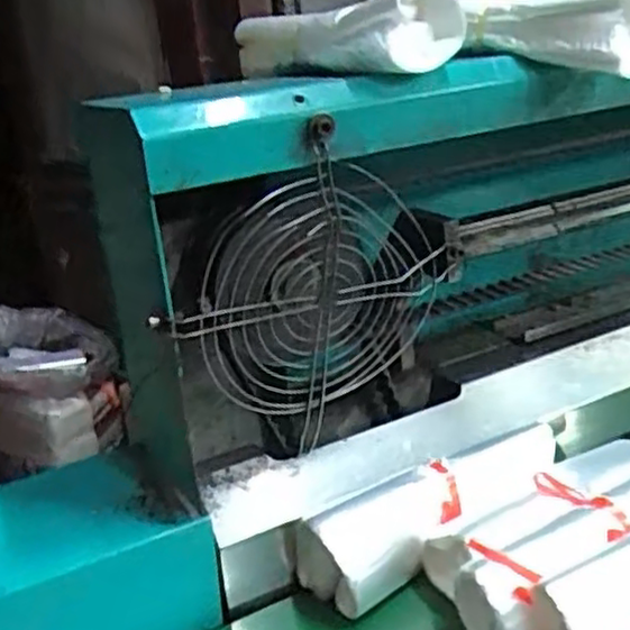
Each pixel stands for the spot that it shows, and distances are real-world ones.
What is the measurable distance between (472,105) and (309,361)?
0.198 m

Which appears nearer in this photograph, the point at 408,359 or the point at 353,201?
the point at 353,201

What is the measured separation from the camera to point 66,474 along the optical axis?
1.867 feet

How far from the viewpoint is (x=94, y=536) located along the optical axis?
506 millimetres

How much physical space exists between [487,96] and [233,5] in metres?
1.020

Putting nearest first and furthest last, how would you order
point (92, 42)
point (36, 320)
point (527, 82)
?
point (527, 82) → point (92, 42) → point (36, 320)

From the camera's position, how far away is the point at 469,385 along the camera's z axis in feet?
2.102

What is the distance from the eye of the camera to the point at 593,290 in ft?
2.531

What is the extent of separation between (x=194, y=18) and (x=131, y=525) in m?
1.186

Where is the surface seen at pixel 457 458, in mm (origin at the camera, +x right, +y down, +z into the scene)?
(104, 105, 588)

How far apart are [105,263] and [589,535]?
163.1cm

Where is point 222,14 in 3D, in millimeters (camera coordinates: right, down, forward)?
(-168, -548, 1436)

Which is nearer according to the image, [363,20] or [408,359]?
[363,20]

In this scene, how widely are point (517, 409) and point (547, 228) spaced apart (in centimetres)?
14.3

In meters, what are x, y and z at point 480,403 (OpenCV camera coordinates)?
(0.130, 0.070, 0.631)

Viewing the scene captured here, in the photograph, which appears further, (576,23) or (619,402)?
(619,402)

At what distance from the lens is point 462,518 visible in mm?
552

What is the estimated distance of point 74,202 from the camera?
6.372 ft

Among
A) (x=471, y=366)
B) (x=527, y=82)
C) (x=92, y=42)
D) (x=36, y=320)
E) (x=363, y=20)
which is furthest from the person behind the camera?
(x=36, y=320)

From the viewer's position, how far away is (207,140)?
434 mm

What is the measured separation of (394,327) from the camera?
1.898ft

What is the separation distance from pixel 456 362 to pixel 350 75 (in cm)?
28.5

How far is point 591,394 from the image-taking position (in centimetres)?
66.1
